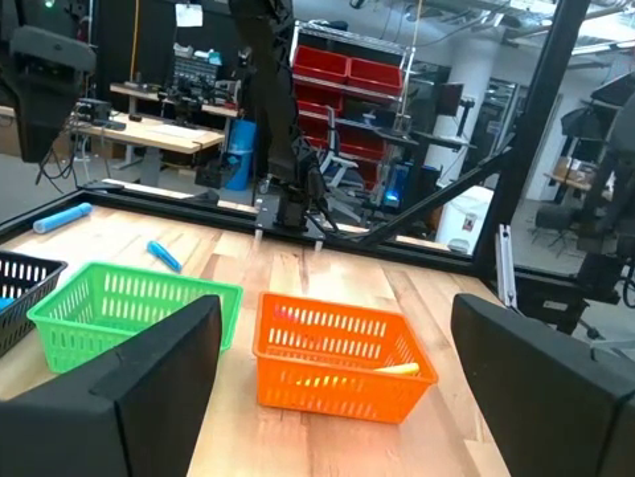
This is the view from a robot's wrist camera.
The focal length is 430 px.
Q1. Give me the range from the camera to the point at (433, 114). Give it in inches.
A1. Around 156 inches.

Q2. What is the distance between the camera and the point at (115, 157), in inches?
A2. That's 128 inches.

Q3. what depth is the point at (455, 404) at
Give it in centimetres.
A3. Looks like 42 centimetres.

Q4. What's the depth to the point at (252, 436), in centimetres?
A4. It's about 32 centimetres away.

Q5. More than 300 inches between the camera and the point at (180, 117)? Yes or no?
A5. No.

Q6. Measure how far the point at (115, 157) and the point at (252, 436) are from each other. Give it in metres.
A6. Looks like 3.39 metres.

